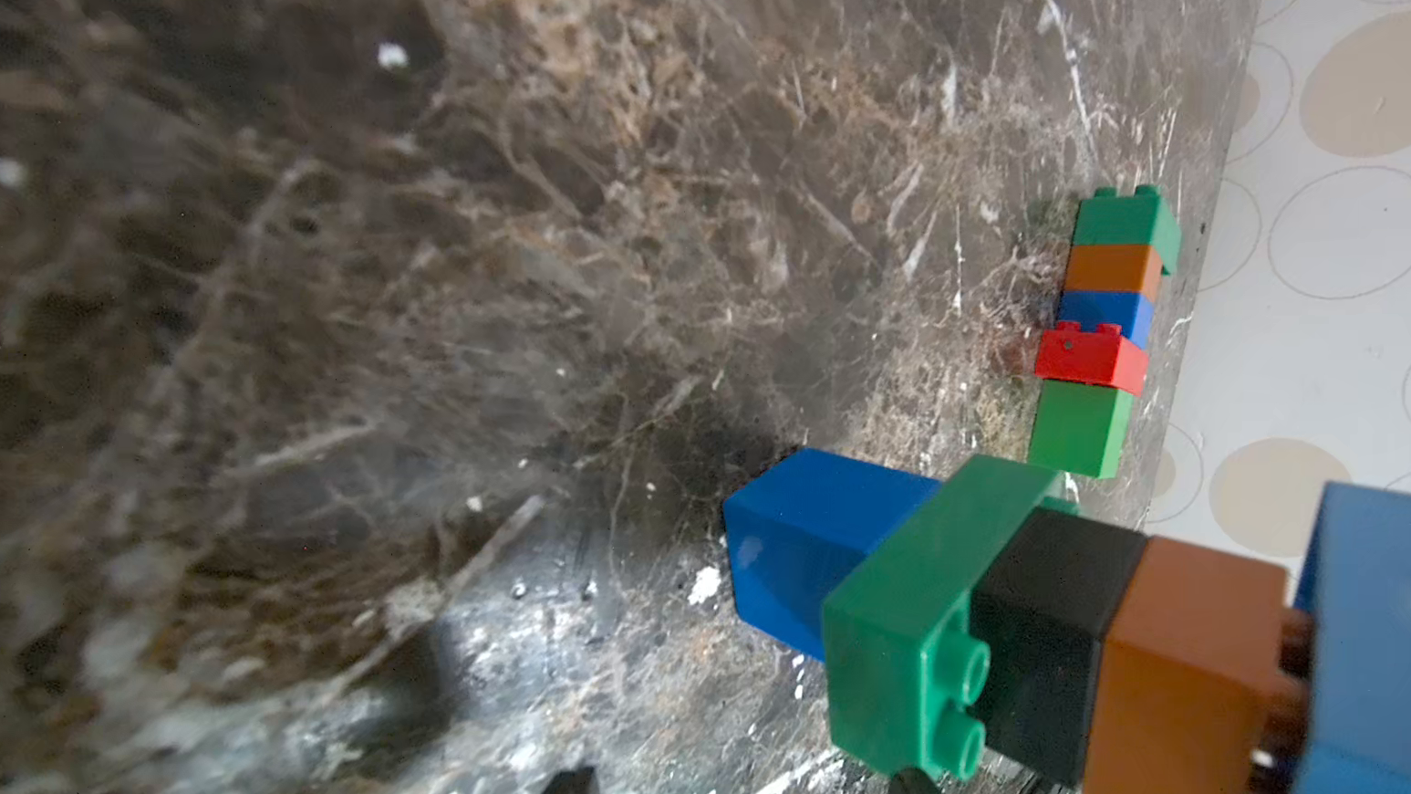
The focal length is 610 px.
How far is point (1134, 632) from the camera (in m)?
0.089
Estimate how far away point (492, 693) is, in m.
0.107
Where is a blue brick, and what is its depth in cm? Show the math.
Location: (814, 514)
Endpoints: (746, 620), (855, 460)
Size in the image = √((855 - 746)² + (620 - 460)²) = 194 px
True size ≈ 4.4 cm
Depth = focal length × true size / size in the image = 610 × 4.4 / 194 = 13.8 cm
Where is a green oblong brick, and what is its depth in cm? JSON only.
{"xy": [906, 663], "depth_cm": 9.6}
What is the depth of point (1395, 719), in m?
0.072
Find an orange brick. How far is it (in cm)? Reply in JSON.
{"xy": [1101, 266], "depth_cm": 27.5}
